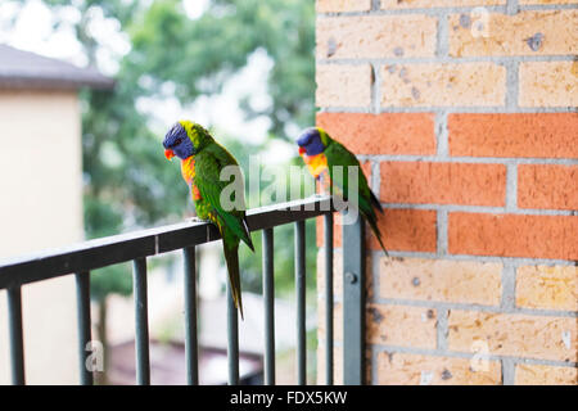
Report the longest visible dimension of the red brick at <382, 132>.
0.21 m
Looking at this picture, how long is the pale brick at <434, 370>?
0.22 m
